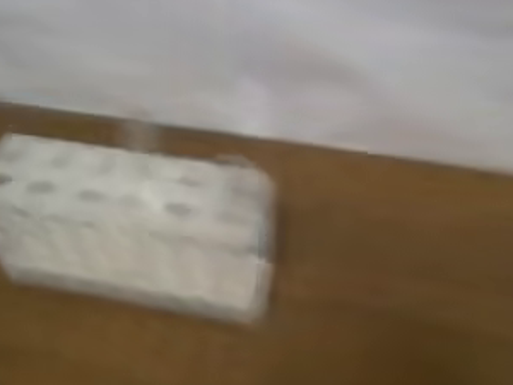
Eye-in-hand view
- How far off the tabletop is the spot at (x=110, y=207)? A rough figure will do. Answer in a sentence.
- It's 9 centimetres up.
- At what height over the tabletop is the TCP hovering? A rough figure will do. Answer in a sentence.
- The tips are 23 centimetres up.
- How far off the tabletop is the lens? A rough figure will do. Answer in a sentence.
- It's 32 centimetres up.
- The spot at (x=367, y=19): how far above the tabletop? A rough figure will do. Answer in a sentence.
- It's 13 centimetres up.
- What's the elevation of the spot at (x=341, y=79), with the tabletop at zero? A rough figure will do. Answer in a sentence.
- It's 7 centimetres up.
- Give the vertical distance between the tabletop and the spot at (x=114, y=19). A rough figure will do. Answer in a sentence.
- It's 10 centimetres up.
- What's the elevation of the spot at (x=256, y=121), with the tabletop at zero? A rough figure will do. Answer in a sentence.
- Its height is 2 centimetres.
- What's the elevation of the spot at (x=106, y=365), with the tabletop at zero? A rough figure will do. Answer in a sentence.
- Its height is 0 centimetres.
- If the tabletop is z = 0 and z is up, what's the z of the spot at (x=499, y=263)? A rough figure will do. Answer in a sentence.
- Its height is 0 centimetres.
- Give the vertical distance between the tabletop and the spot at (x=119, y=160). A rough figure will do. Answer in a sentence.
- It's 9 centimetres up.
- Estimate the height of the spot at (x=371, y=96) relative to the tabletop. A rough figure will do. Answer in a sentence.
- Its height is 6 centimetres.
